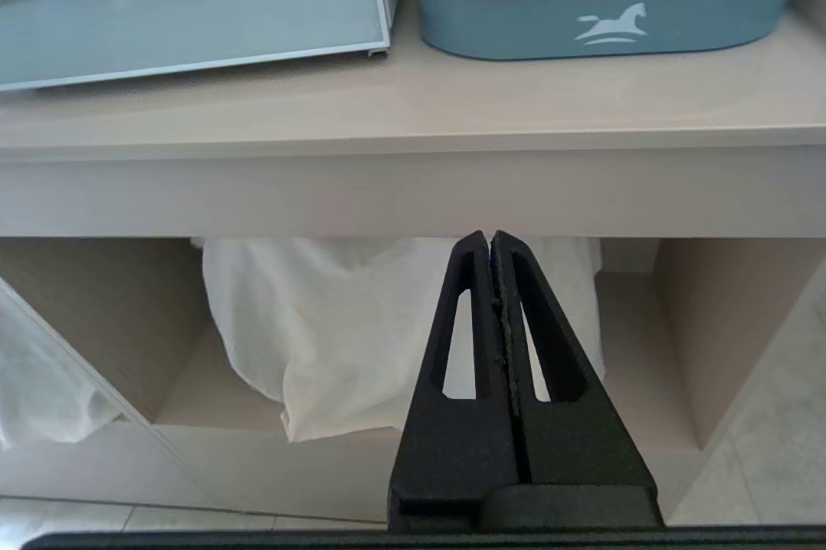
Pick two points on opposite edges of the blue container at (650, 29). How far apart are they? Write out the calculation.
Physical size ≈ 30.1 cm
Edge pixels: (422, 29), (773, 29)
Size in the image = 773 − 422 = 351 px
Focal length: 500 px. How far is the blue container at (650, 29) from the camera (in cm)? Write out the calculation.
Distance = focal length × physical size / size in the image = 500 × 30.1 / 351 = 42.9 cm
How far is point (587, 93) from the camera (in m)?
0.378
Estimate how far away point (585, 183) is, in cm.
37.2
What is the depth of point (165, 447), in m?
0.829
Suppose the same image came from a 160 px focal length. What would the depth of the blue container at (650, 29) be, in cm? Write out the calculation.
Distance = focal length × physical size / size in the image = 160 × 30.1 / 351 = 13.7 cm
